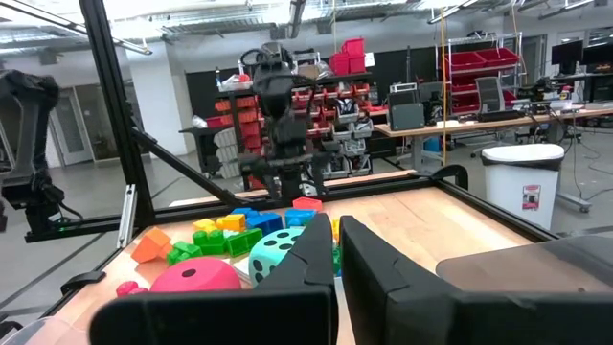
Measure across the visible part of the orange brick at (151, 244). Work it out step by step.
Physical span ≈ 7.0 cm
Endpoints: (137, 261), (162, 232)
Apparent span = √((162 − 137)² + (261 − 232)²) = 38 px
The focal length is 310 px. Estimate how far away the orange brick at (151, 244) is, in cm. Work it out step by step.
Distance from the camera = focal length × physical span / apparent span = 310 × 7.0 / 38 = 57.1 cm
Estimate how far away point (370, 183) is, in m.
0.82
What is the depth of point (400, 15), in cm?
492.1
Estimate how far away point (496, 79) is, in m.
3.97
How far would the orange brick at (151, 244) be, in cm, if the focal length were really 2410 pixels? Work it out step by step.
Distance from the camera = focal length × physical span / apparent span = 2410 × 7.0 / 38 = 443.9 cm
